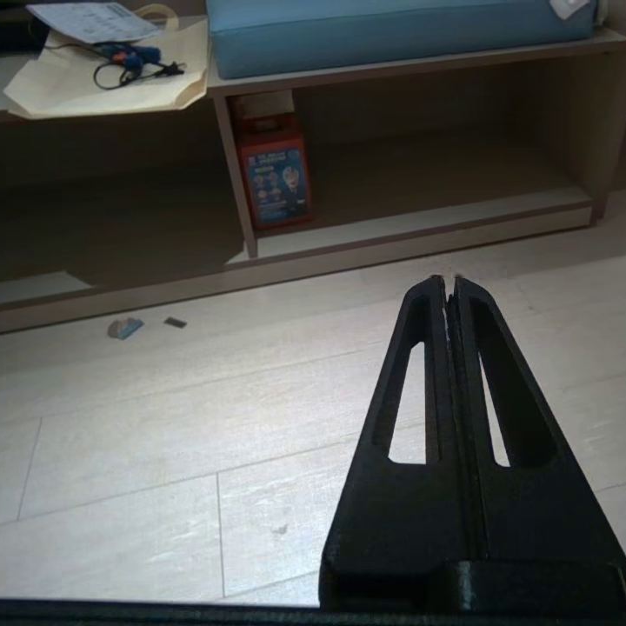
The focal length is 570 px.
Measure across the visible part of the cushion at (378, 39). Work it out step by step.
Physical span ≈ 68.7 cm
Endpoints: (211, 39), (583, 39)
Span in the image = 583 - 211 = 372 px
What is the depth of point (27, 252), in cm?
119.0
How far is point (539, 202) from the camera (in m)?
1.319
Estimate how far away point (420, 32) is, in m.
0.998
